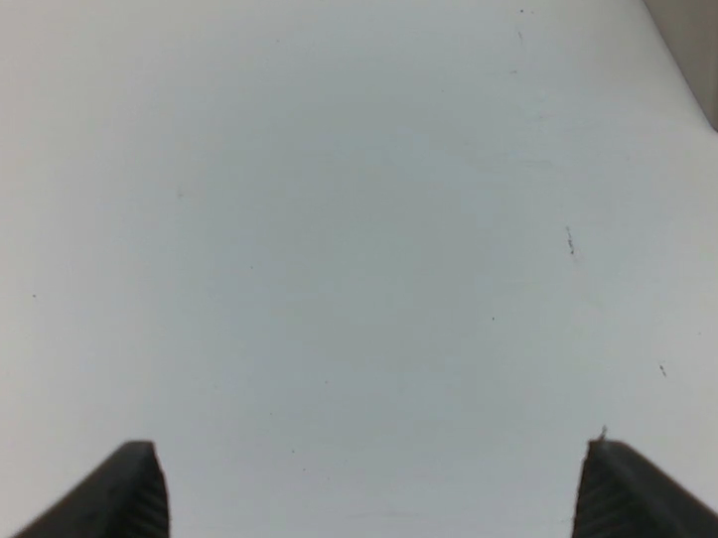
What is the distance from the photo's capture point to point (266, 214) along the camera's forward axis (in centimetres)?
38.4

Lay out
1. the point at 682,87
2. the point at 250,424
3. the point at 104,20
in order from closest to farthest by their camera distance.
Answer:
the point at 250,424
the point at 682,87
the point at 104,20

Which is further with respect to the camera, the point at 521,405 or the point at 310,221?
the point at 310,221

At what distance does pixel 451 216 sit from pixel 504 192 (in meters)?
0.030

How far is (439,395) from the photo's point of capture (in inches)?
12.13

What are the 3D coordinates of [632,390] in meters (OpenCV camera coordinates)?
(0.094, 0.042, 0.308)

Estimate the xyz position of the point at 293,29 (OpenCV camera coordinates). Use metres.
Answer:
(-0.037, -0.137, 0.514)

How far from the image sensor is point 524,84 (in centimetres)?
46.2

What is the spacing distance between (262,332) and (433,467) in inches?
3.37

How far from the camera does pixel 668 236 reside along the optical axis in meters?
0.370

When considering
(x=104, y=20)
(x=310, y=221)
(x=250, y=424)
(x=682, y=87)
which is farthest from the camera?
(x=104, y=20)

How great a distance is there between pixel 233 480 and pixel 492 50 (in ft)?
0.992

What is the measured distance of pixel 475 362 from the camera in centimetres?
31.9

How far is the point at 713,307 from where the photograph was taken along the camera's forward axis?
0.339 meters

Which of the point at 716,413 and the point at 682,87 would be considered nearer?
the point at 716,413

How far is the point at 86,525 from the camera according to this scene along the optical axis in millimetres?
90

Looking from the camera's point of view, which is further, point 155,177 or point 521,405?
point 155,177

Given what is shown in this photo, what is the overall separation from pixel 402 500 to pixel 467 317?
0.085 metres

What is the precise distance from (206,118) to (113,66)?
7.8cm

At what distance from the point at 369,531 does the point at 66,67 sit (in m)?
0.327

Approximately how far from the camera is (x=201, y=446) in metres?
0.293

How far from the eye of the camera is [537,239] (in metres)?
0.369

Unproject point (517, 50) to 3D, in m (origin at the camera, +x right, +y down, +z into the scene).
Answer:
(0.087, -0.119, 0.491)
